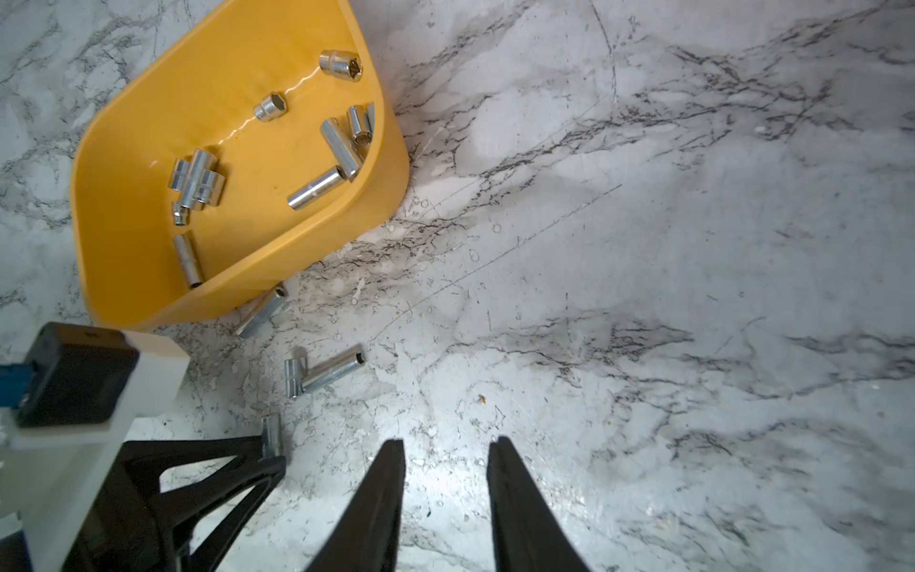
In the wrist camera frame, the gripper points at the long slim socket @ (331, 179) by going up.
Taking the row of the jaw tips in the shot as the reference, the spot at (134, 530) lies below it.
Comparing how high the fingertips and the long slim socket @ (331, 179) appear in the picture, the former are lower.
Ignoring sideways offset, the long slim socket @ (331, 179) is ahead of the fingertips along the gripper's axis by 7.0 inches.
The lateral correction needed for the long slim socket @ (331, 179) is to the left.
